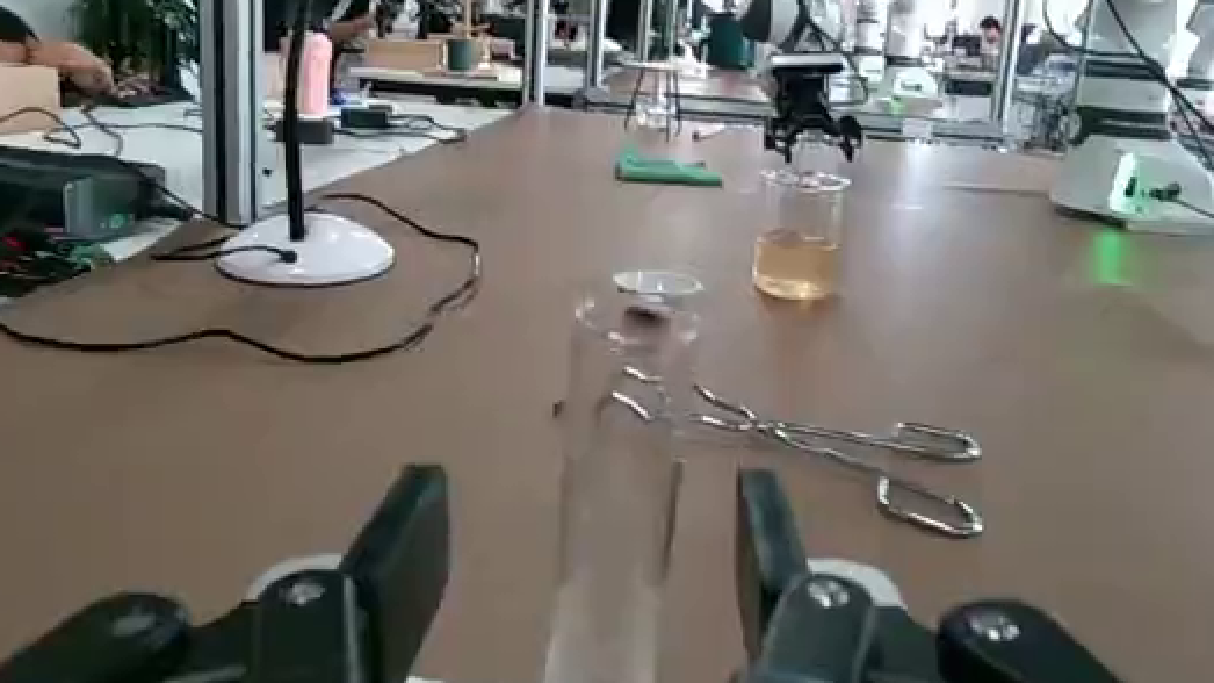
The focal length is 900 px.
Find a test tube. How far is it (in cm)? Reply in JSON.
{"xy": [595, 600], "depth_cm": 17.0}
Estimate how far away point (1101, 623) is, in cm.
35.4
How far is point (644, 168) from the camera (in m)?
1.280
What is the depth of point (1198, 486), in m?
0.475
